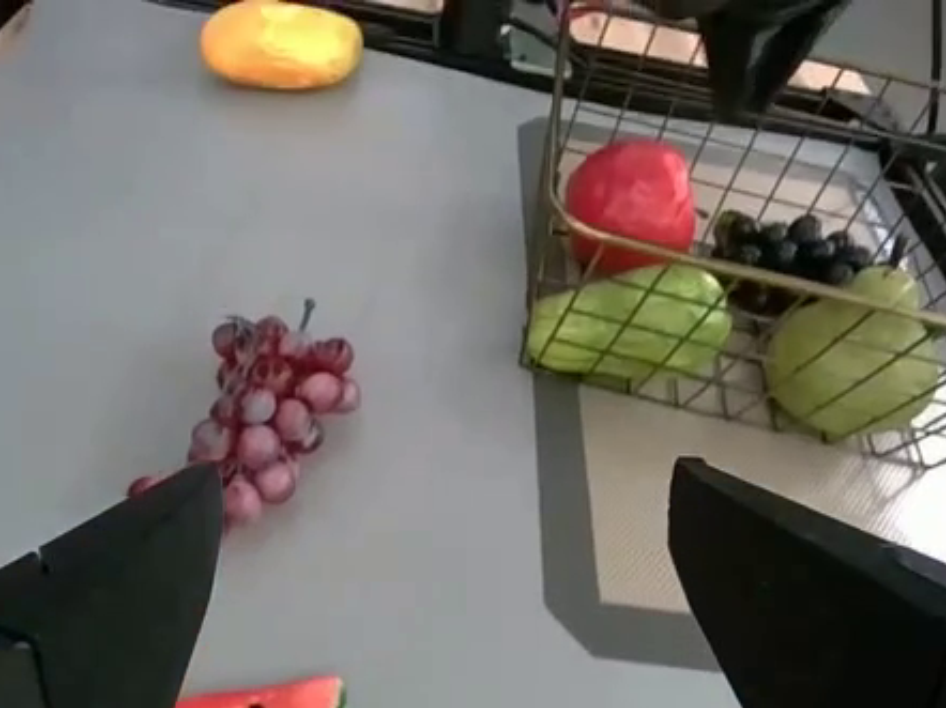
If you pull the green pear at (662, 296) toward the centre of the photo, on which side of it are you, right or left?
Left
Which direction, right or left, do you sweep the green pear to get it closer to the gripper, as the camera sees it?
Left
